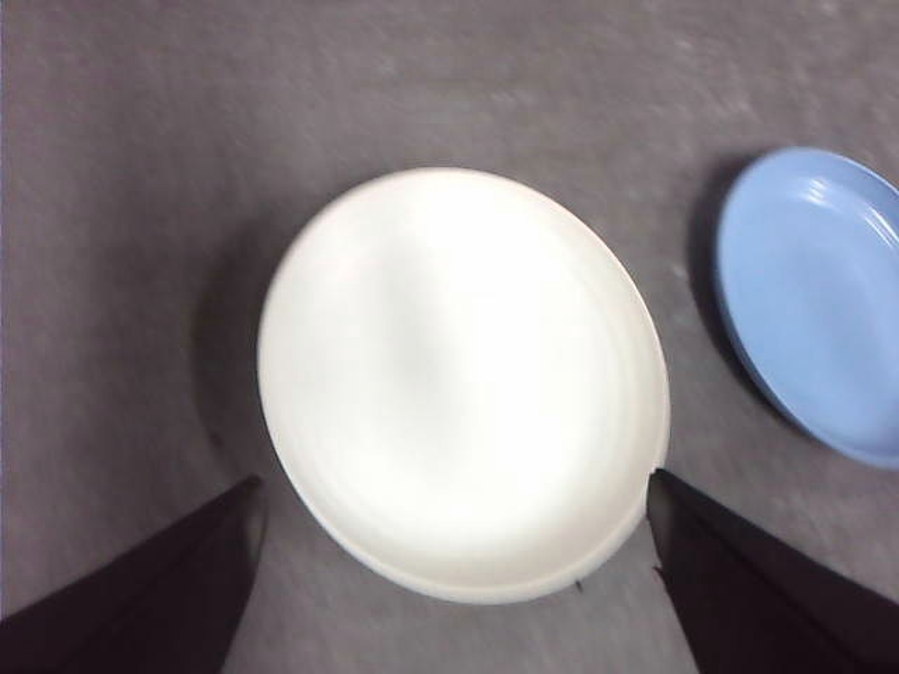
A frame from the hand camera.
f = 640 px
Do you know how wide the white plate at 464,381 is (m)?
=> Close to 0.202 meters.
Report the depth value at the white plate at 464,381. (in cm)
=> Its depth is about 32.3 centimeters.
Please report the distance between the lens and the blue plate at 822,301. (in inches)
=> Close to 16.2 inches.
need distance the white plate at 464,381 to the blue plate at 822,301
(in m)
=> Somewhere around 0.250 meters.
